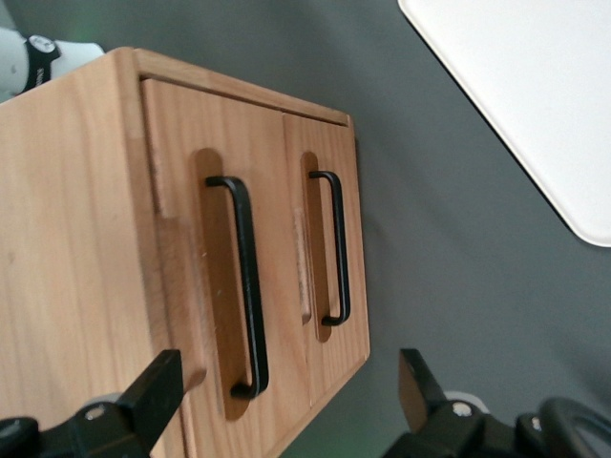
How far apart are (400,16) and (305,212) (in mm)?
278

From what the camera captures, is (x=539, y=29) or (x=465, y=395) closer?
(x=539, y=29)

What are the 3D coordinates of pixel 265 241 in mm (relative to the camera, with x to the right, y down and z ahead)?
(-39, 11, 325)

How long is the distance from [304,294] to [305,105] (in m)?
0.203

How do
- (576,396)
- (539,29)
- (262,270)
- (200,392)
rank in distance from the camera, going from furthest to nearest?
(576,396) → (539,29) → (262,270) → (200,392)

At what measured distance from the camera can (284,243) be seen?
34.9 cm

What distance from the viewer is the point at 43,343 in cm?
29.1

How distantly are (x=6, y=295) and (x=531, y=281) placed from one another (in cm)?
52.1

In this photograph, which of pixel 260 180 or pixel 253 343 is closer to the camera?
pixel 253 343

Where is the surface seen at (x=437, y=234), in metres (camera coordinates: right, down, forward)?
(0.161, 0.006, 0.462)

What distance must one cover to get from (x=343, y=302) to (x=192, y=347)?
0.179 metres

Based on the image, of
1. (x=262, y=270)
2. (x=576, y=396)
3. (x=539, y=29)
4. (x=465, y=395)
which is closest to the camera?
(x=262, y=270)

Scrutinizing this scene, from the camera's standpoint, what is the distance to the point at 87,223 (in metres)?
0.243

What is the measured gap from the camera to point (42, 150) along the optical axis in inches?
10.18

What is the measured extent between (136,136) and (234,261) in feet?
0.371

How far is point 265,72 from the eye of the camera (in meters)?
0.563

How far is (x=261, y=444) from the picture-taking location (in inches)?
11.97

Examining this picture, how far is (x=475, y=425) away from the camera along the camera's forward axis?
0.298ft

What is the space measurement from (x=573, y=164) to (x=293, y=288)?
1.034ft

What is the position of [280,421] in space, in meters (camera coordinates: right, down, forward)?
(-0.027, 0.173, 0.329)

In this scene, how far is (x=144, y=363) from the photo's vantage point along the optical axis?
0.229 metres

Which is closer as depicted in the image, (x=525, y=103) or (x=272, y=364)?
(x=272, y=364)

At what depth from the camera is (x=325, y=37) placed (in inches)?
19.84
